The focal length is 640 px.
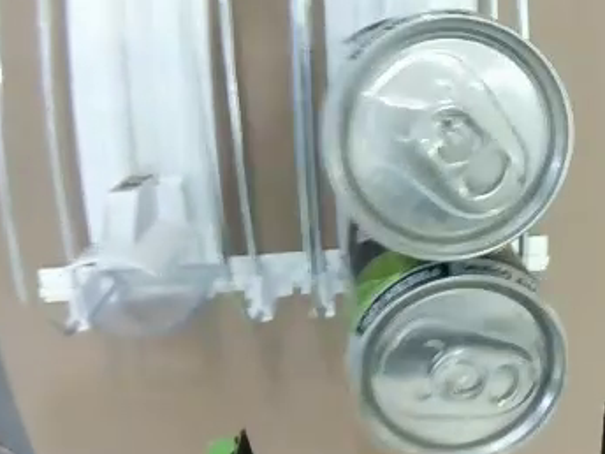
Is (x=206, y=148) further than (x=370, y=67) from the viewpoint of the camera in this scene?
Yes

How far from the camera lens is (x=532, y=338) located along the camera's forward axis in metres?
0.145

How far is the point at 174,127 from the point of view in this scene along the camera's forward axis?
278 mm

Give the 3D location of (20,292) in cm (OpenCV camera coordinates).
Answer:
(-15.1, 3.4, 31.8)

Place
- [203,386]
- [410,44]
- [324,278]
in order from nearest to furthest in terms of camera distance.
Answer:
[410,44], [324,278], [203,386]

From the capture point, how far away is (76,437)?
34.5 centimetres

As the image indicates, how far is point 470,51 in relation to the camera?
130mm

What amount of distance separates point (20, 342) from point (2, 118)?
12.1 cm

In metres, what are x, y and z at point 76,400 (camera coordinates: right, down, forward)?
(-0.129, 0.096, 0.337)

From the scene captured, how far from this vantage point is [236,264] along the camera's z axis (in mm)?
297

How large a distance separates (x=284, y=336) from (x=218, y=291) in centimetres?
4.1

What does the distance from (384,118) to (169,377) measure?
23.5cm

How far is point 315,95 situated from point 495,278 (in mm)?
153

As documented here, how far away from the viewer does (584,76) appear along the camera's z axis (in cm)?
26.6

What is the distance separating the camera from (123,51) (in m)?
0.271

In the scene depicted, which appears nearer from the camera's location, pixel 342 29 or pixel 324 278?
pixel 342 29

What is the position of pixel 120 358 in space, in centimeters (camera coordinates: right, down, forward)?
(-9.8, 6.8, 32.6)

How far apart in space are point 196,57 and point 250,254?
0.302ft

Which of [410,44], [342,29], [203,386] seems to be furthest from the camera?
[203,386]

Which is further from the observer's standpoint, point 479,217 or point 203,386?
point 203,386

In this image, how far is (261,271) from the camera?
29.7 centimetres

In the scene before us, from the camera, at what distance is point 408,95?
5.24 inches
